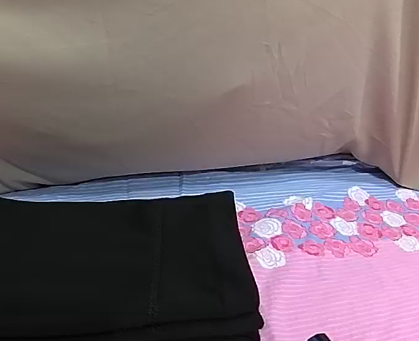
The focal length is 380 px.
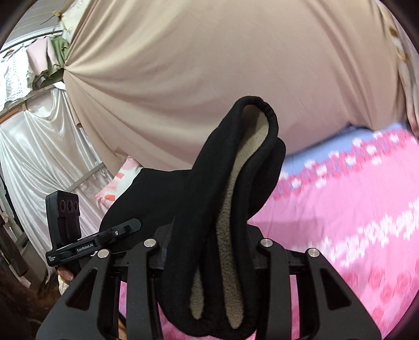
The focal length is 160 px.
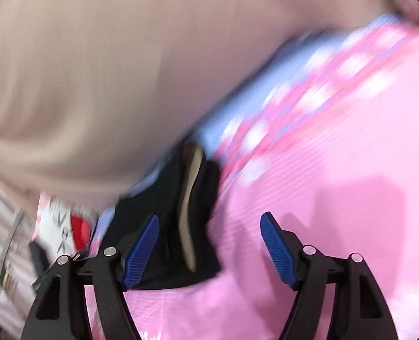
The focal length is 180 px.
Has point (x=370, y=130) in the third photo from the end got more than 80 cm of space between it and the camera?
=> Nope.
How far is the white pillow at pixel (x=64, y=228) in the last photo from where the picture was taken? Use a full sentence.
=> Looking through the camera, the white pillow at pixel (x=64, y=228) in the last photo is about 57.9 cm away.
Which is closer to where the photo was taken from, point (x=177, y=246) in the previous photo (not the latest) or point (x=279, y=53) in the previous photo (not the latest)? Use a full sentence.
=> Of the two, point (x=177, y=246) in the previous photo (not the latest) and point (x=279, y=53) in the previous photo (not the latest), the one nearest the camera is point (x=177, y=246) in the previous photo (not the latest).
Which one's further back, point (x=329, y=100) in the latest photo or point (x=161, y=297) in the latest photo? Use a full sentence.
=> From the camera's viewpoint, the farther of point (x=329, y=100) in the latest photo and point (x=161, y=297) in the latest photo is point (x=161, y=297) in the latest photo.
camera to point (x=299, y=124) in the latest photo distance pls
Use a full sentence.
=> Seen from the camera, point (x=299, y=124) in the latest photo lies at a depth of 18.9 cm.
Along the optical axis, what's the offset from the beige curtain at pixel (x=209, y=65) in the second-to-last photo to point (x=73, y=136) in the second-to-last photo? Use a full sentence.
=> Behind the beige curtain at pixel (x=209, y=65) in the second-to-last photo, at a greater camera distance, sits point (x=73, y=136) in the second-to-last photo, by 39.4 cm.
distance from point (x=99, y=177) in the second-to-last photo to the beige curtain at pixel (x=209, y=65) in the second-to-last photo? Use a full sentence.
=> The 3D distance between point (x=99, y=177) in the second-to-last photo and the beige curtain at pixel (x=209, y=65) in the second-to-last photo comes to 93.5 cm.
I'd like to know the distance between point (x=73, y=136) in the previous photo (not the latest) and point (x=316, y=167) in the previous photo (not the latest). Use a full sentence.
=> The 3D distance between point (x=73, y=136) in the previous photo (not the latest) and point (x=316, y=167) in the previous photo (not the latest) comes to 129.2 cm.
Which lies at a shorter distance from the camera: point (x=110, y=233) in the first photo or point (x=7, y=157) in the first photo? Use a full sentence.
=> Measured from the camera, the closer of point (x=110, y=233) in the first photo and point (x=7, y=157) in the first photo is point (x=110, y=233) in the first photo.
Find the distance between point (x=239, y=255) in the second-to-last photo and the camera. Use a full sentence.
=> The depth of point (x=239, y=255) in the second-to-last photo is 7.0 cm.
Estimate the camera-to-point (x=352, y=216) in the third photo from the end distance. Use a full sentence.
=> Point (x=352, y=216) in the third photo from the end has a depth from the camera of 47.0 cm.
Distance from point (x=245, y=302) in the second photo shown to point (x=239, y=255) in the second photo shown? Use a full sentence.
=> The actual distance between point (x=239, y=255) in the second photo shown and point (x=245, y=302) in the second photo shown is close to 2.4 cm.
